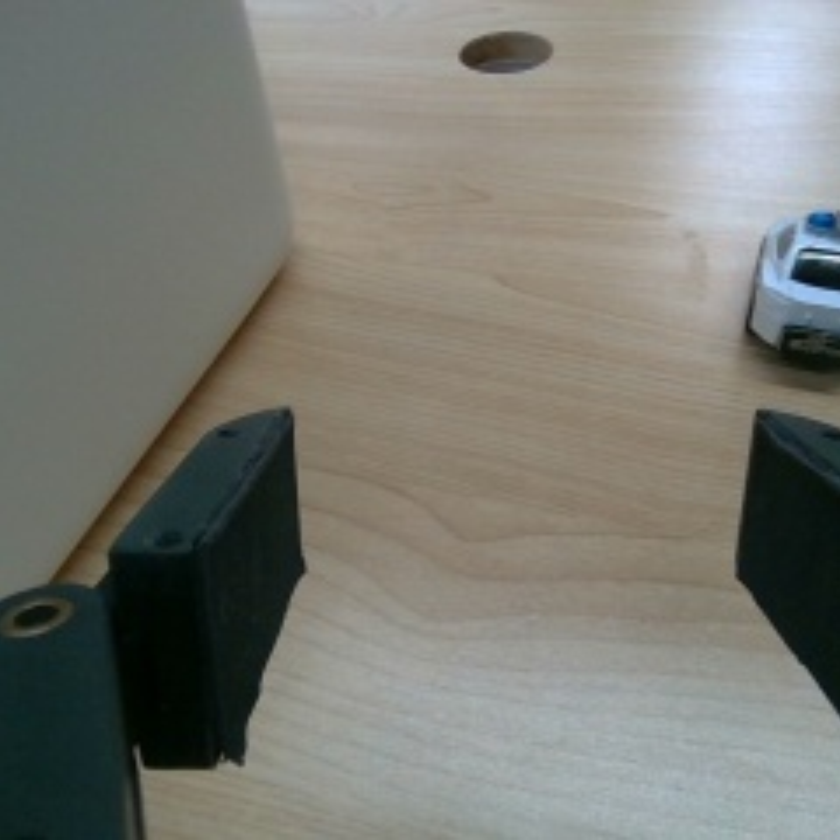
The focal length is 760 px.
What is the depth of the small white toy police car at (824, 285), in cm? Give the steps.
Actual span ≈ 4.3 cm
Opposite edges: (816, 355), (834, 213)
Span in pixels = sqrt((834 - 816)^2 + (355 - 213)^2) = 143 px
Depth = focal length * actual span / span in pixels = 760 * 4.3 / 143 = 22.9 cm
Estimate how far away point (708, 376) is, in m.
0.241
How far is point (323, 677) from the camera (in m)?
0.188
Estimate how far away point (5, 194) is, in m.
0.165
